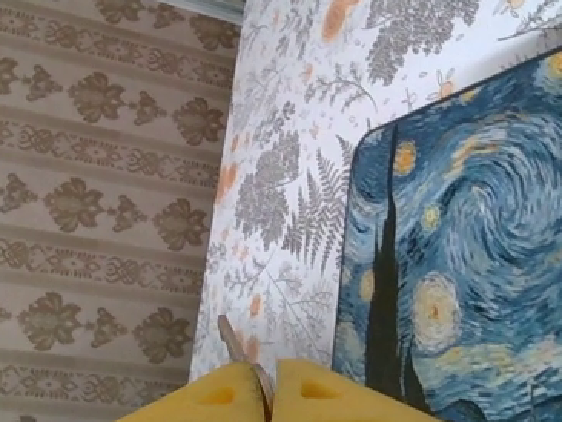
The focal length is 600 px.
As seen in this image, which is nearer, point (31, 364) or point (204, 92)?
point (31, 364)

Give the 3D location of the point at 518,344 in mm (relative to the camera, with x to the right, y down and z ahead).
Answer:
(57, 32, 148)

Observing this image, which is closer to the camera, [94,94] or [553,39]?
[553,39]

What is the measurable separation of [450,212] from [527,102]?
0.130ft

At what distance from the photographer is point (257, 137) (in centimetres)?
60.8

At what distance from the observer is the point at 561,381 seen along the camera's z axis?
13.5 cm

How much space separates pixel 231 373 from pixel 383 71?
330 mm

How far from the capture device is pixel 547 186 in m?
0.146

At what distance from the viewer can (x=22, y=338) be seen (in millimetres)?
697

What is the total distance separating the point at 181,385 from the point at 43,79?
42.3cm

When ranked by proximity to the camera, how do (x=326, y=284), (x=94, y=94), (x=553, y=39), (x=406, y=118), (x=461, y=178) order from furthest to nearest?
(x=94, y=94) > (x=326, y=284) > (x=553, y=39) > (x=406, y=118) > (x=461, y=178)

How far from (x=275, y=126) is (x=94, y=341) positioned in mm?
362

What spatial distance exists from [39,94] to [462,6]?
576 millimetres

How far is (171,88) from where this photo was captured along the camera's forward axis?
0.795m

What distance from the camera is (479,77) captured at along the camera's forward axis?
0.970 ft

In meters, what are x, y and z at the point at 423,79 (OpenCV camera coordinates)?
(0.081, -0.076, 0.343)

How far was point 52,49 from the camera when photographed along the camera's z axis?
2.432 feet

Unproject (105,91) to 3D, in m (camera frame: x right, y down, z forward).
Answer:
(-0.229, -0.156, 0.762)

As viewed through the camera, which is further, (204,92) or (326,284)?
(204,92)

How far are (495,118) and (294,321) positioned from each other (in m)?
0.303

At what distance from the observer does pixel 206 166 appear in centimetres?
80.3

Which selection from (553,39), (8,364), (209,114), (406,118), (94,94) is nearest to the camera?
(406,118)

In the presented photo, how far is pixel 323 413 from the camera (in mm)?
76
